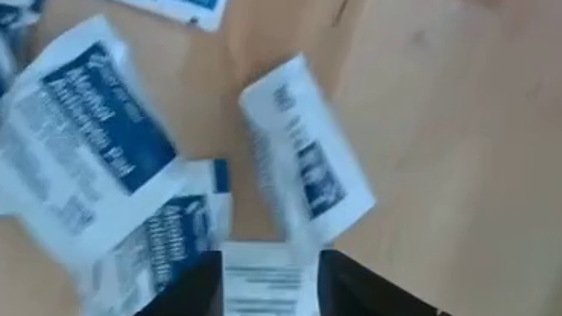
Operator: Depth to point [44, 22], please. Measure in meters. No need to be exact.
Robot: Around 0.13 meters.
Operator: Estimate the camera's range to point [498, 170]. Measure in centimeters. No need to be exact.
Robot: Around 16 centimeters.
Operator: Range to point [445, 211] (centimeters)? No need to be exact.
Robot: Around 16 centimeters.
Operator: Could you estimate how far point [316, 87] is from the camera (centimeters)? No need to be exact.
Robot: Around 14 centimeters.
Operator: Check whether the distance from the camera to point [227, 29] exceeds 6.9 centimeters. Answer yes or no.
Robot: Yes.
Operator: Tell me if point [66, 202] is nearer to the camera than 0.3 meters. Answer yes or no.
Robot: Yes.
